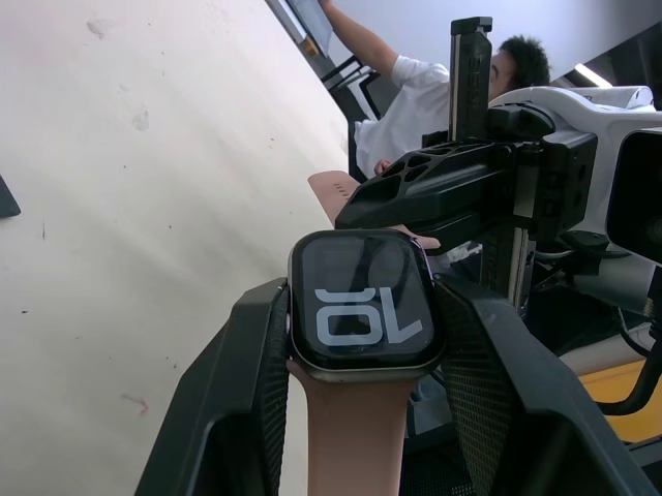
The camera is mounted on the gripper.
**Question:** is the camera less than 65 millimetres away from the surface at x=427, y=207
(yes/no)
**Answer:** No.

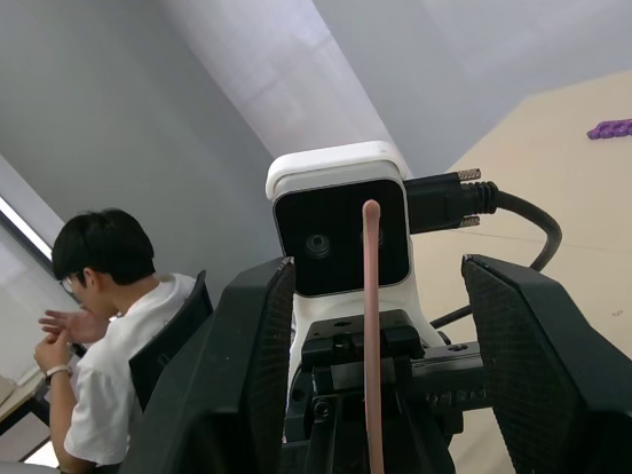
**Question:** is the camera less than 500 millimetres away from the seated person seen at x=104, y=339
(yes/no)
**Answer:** No.

